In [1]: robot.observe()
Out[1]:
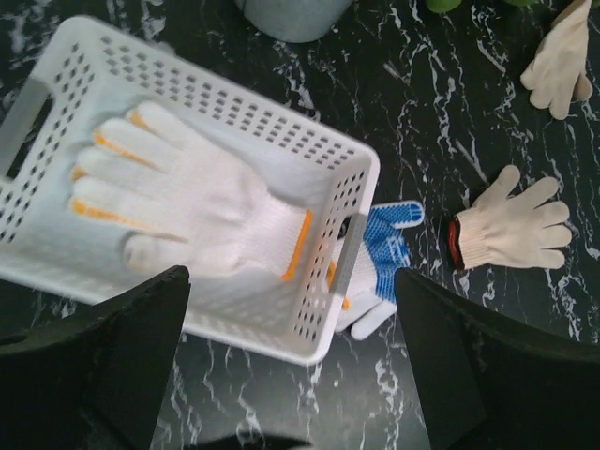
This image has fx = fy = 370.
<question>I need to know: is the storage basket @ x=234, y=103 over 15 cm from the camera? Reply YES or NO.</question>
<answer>YES</answer>
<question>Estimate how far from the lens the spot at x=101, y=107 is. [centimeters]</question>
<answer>36.1 cm</answer>
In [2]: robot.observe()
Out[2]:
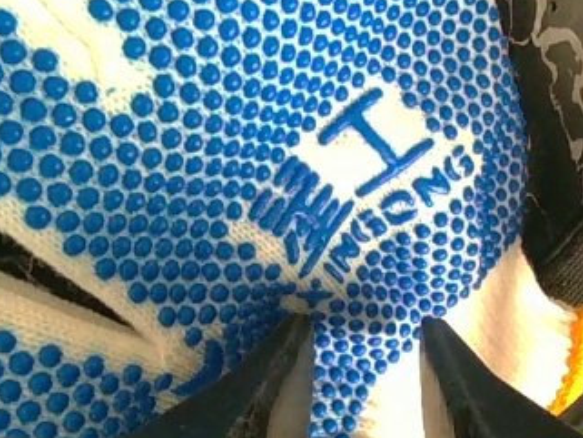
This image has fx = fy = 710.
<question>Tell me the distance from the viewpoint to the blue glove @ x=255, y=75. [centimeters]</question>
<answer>12.5 cm</answer>
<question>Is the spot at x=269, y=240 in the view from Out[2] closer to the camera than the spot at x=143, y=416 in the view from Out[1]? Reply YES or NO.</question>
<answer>NO</answer>
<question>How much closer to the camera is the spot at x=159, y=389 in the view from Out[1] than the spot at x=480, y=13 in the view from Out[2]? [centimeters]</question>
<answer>2.6 cm</answer>
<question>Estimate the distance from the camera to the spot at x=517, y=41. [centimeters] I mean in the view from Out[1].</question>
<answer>55.2 cm</answer>
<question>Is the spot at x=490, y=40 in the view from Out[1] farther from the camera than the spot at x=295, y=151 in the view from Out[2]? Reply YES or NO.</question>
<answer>YES</answer>
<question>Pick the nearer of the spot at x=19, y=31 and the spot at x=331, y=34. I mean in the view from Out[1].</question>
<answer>the spot at x=19, y=31</answer>
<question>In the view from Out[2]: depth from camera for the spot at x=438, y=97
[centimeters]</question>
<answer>14.5 cm</answer>
